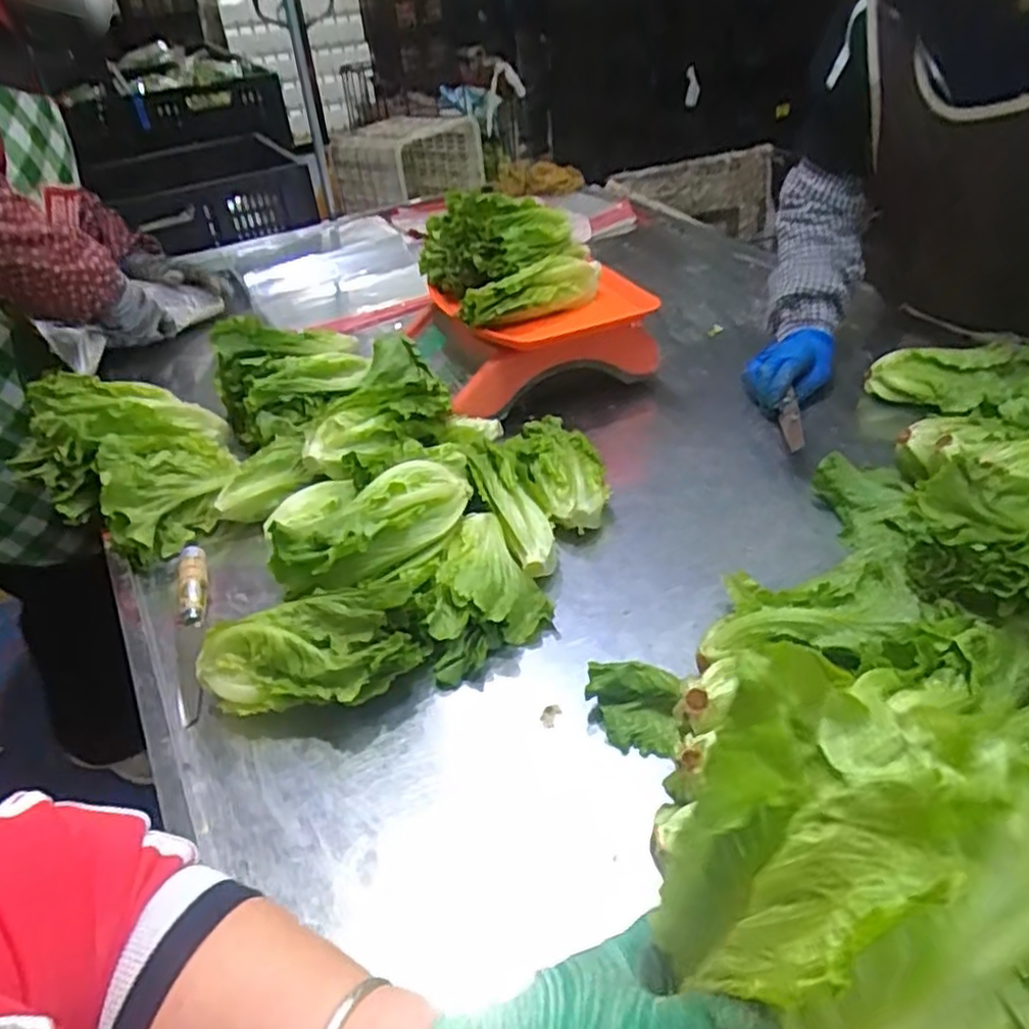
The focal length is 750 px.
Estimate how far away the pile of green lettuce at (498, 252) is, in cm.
90.5
